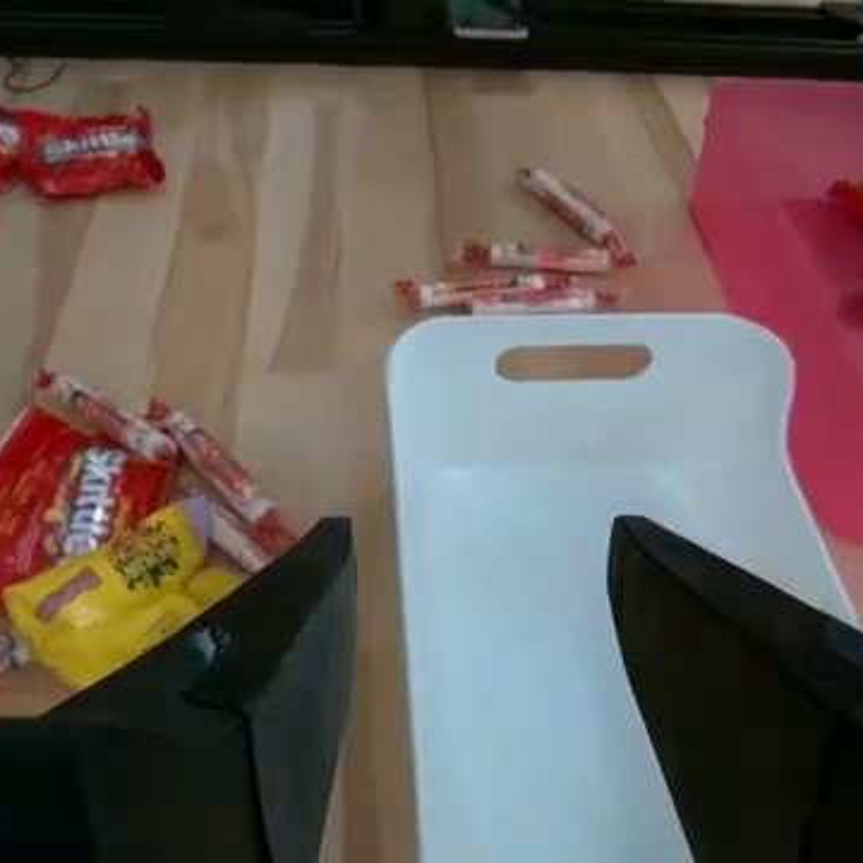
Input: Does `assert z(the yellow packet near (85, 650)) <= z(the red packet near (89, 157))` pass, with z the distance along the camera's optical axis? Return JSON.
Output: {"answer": "yes"}
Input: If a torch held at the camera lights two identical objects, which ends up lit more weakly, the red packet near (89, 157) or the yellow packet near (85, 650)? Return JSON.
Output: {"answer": "the red packet"}
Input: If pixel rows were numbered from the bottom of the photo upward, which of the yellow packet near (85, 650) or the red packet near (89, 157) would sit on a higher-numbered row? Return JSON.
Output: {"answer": "the red packet"}
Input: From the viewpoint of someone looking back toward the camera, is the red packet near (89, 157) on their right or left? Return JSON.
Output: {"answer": "right"}
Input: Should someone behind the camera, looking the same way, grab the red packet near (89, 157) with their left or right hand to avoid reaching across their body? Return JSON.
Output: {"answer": "left"}
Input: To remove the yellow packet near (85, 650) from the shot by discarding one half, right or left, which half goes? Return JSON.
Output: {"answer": "left"}
